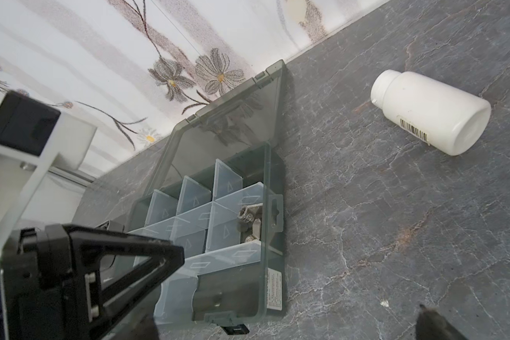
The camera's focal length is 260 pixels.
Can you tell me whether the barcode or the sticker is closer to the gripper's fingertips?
The sticker

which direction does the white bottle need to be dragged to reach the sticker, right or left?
Left

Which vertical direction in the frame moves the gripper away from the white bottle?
Down

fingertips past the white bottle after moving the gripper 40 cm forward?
Yes

